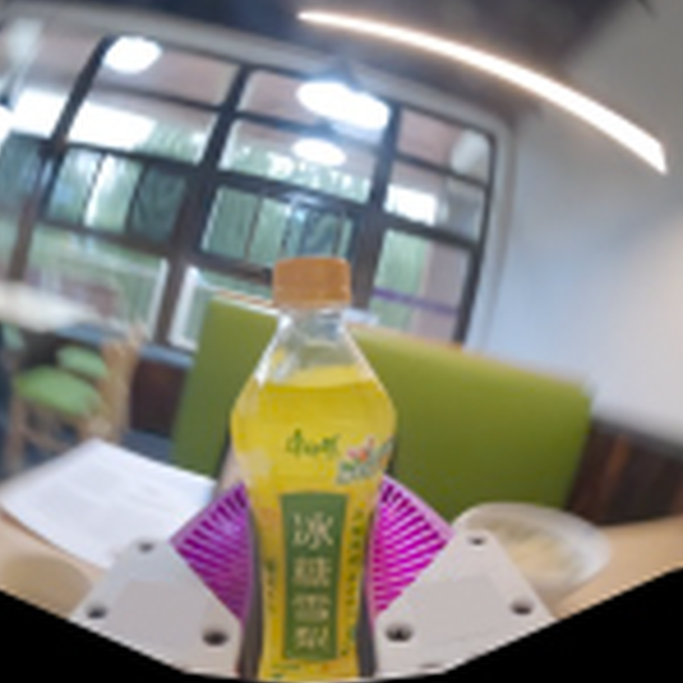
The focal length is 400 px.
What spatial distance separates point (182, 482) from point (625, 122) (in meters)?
1.47

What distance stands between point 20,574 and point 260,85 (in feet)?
11.24

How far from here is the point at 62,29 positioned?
6.918ft

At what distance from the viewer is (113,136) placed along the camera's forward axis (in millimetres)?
2573

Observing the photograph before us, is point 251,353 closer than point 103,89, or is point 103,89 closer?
point 251,353

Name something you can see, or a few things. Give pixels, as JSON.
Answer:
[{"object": "plastic bottle", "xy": [311, 454]}]

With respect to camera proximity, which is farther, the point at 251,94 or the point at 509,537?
the point at 251,94

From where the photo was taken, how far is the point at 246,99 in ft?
8.95

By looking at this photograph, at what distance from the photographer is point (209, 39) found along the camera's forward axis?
2458mm

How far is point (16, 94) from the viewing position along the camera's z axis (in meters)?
2.18

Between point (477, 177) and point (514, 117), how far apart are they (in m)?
0.64

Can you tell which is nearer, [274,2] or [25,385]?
[25,385]

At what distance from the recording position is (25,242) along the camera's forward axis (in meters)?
2.46

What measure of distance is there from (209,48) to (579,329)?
3256 millimetres

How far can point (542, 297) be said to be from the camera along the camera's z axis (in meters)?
2.06

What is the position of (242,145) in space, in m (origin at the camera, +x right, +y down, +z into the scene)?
(-0.747, -1.501, 2.767)

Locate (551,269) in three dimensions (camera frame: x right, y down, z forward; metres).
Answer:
(1.181, -0.383, 2.013)

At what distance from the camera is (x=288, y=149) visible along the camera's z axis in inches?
111.35
